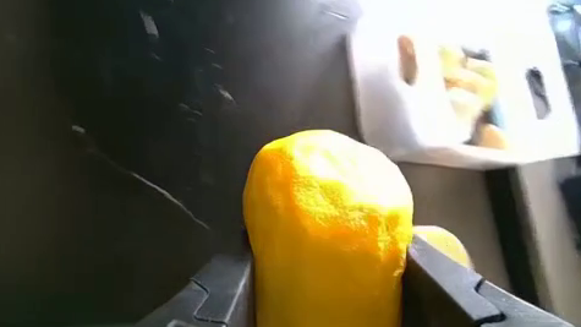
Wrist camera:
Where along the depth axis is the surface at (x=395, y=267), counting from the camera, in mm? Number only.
86
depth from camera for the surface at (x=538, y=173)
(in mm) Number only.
2331
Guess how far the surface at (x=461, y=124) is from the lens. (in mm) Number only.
309
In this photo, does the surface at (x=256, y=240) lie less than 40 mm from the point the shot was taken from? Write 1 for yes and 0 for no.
0
